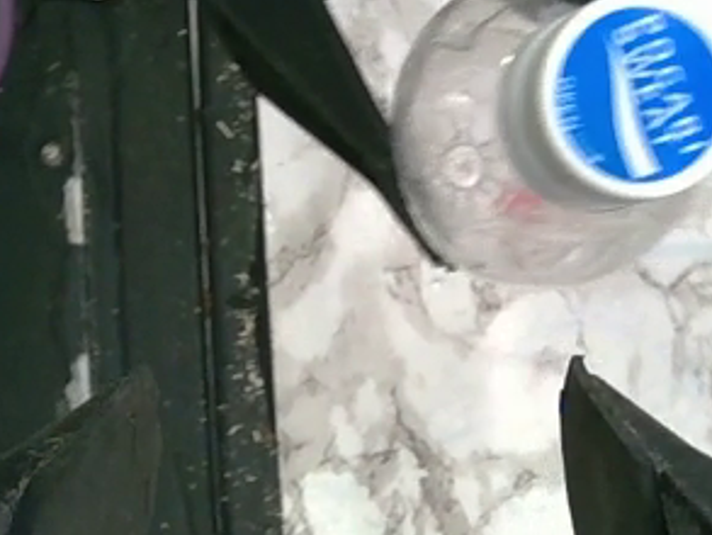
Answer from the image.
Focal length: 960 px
1. Looking from the camera, how much further away is pixel (x=283, y=49) than the cap @ (x=645, y=96) in meters?
~0.071 m
2. does the camera sit more than 0.2 m from pixel (x=52, y=98)
Return a boolean.
True
3. Which is farther from the spot the photo was taken from, pixel (x=528, y=110) or pixel (x=380, y=178)?
Pixel (x=380, y=178)
4. what is distance of pixel (x=693, y=125) to the camera
(in meters)
~0.130 m
5. Tell me how far into the scene pixel (x=105, y=499) sits, measured from the camera. (in meters)
~0.121 m
6. Estimate how far from the lens pixel (x=596, y=49) is. (in meters)
~0.129 m
7. How far from pixel (x=596, y=49) is the cap @ (x=645, y=96) in meters?
~0.009 m
